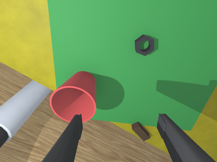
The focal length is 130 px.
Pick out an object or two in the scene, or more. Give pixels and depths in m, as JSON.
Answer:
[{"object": "cup", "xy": [75, 97], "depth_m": 0.286}, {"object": "nut", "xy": [148, 49], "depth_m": 0.244}, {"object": "block", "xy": [140, 131], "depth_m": 0.340}]

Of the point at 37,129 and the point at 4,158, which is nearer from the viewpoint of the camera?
the point at 4,158

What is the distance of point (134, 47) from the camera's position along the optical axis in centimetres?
25.6

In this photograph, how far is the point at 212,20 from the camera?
8.92 inches

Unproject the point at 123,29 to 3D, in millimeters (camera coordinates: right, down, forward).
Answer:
(28, -95, 241)

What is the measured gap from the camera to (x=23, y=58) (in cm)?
28.0

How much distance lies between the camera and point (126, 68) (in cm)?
27.7

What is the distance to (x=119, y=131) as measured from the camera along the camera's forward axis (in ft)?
2.668

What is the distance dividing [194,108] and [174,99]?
0.058m

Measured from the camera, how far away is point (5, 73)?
2.100 feet

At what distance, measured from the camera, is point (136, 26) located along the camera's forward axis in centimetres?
23.8

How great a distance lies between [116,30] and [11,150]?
505mm

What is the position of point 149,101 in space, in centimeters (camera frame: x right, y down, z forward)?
(9.7, 5.0, 31.4)

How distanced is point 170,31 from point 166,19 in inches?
0.89

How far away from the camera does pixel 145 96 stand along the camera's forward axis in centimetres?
30.8

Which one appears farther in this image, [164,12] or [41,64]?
[41,64]

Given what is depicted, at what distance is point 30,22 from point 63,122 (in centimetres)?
49.8
